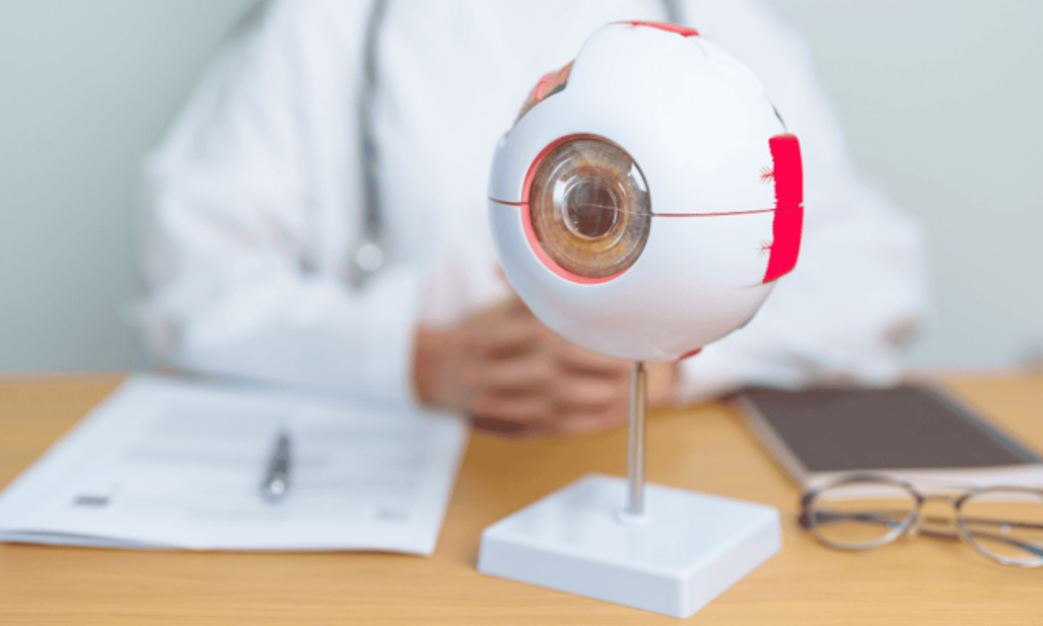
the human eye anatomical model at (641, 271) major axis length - 0.238m
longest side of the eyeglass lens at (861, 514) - 0.053m
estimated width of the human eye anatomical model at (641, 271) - 0.118m
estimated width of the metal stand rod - 0.007m
